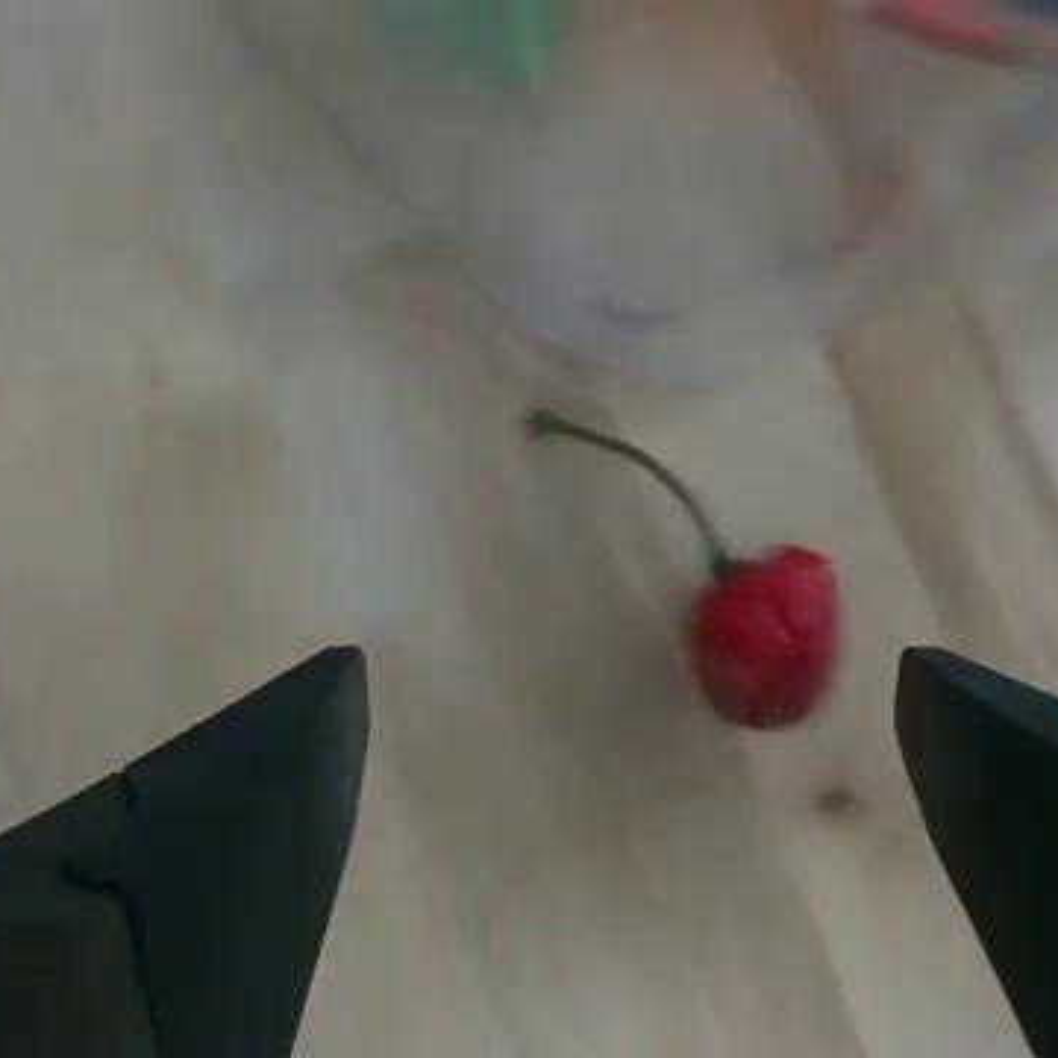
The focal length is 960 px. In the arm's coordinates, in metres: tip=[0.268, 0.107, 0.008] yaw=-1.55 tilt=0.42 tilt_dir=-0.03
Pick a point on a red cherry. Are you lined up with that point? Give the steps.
Red cherry: at (765, 636)
Going straight down, the gripper lands at: (643, 672)
Offset right in the image ≈ 0.013 m
Offset up in the image ≈ 0.006 m
Image right, in the arm's axes = (cos(yaw), sin(yaw)) = (cos(-1.55), sin(-1.55)) = (0.021, -1.000)
Image up, in the arm's axes = (-sin(yaw), cos(yaw)) = (1.000, 0.021)
Move = offset right × image right + offset up × image up = 0.013 × (0.021, -1.000) + 0.006 × (1.000, 0.021) = (0.006, -0.013) m
Target = tip + move = (0.268, 0.107) + (0.006, -0.013) = (0.274, 0.094) m
Distance to move = √(0.006² + (-0.013)²) = 0.014 m
Lined up (within 0.02 m)? 0.014 < 0.02, so yes
